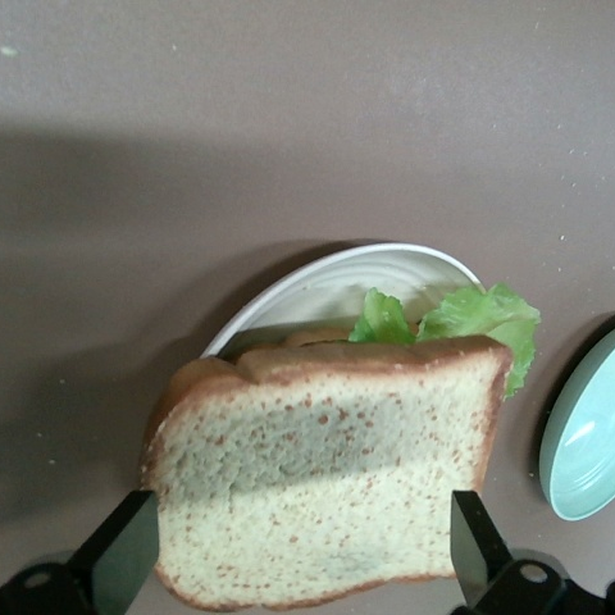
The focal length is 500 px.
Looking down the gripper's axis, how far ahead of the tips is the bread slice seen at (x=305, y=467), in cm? 2.2cm
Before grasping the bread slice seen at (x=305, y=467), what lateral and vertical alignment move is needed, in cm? left by 0.2cm; up by 0.3cm
